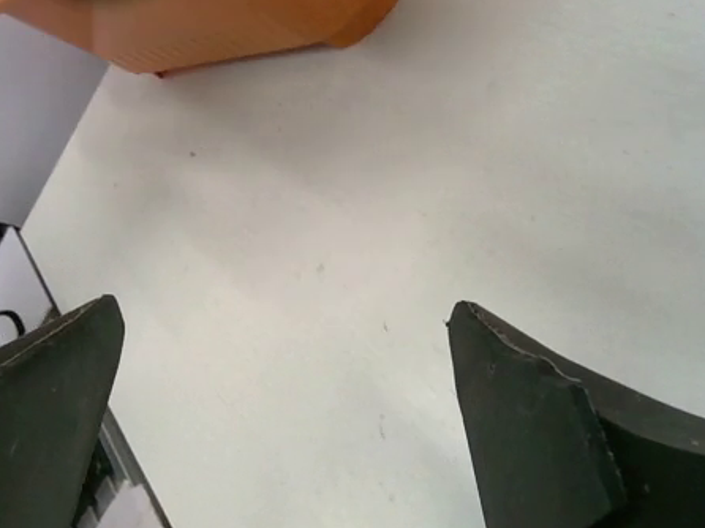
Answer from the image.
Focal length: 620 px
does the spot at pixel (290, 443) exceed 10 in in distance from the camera Yes.
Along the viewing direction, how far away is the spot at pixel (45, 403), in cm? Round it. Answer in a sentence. The z-distance from the camera to the spot at pixel (45, 403) is 10 cm.
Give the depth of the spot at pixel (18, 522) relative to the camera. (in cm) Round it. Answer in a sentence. Measured from the camera, the spot at pixel (18, 522) is 10 cm away.
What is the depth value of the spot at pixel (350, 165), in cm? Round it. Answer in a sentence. The estimated depth of the spot at pixel (350, 165) from the camera is 41 cm.
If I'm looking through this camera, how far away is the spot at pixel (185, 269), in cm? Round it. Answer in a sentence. In camera coordinates, the spot at pixel (185, 269) has a depth of 49 cm.
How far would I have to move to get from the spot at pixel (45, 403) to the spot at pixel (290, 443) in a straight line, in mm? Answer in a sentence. A straight line from the spot at pixel (45, 403) to the spot at pixel (290, 443) would be 282 mm long.
